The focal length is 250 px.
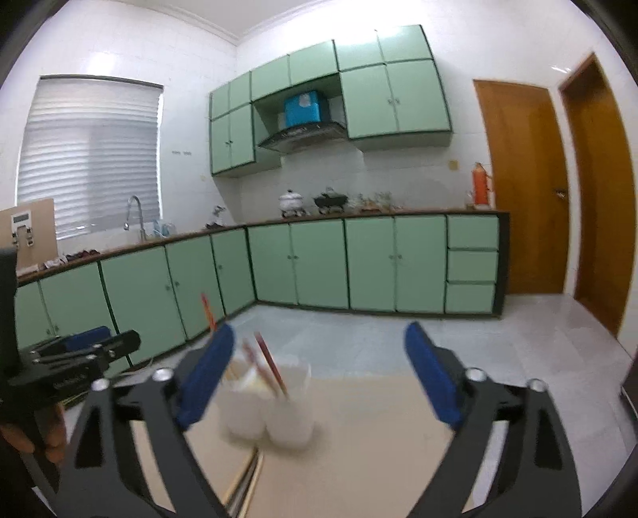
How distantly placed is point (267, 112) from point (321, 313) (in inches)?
80.68

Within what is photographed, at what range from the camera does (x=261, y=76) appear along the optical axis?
1.821 m

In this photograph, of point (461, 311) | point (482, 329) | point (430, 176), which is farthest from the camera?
point (430, 176)

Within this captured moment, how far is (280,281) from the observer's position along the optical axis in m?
2.121

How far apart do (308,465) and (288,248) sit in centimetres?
181.9

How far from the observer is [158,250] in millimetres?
1331

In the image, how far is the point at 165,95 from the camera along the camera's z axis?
5.329 feet

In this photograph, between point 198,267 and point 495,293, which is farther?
point 198,267

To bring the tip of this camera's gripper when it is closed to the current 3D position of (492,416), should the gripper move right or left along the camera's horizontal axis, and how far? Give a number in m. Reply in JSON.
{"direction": "right", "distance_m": 0.058}

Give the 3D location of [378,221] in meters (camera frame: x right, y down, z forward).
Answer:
(0.401, -0.270, 1.643)

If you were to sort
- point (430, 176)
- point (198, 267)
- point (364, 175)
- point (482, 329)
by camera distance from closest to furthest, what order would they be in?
point (482, 329) < point (198, 267) < point (430, 176) < point (364, 175)

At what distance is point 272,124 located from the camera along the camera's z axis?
2.256m

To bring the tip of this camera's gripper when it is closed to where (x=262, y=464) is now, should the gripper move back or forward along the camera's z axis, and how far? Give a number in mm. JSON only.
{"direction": "forward", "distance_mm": 119}

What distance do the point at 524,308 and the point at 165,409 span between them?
7.344 feet

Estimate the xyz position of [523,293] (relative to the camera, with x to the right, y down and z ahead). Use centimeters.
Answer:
(189.6, 30.0, 168.9)

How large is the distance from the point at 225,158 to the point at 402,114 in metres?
1.726

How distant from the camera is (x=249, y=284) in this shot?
2196 millimetres

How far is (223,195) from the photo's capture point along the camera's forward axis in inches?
98.86

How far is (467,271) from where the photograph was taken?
144.2 cm

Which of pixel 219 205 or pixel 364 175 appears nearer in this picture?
pixel 364 175

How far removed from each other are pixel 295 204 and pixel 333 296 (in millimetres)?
869

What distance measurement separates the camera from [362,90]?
1.521 m

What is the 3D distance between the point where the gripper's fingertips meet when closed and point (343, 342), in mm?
1465

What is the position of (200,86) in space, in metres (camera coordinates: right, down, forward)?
(-1.344, -1.953, 1.976)

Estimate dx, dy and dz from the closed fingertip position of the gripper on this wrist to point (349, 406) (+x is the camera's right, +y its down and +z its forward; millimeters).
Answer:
(49, 213, 235)

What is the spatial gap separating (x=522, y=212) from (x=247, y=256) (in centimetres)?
253.3

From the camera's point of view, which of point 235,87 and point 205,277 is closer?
point 205,277
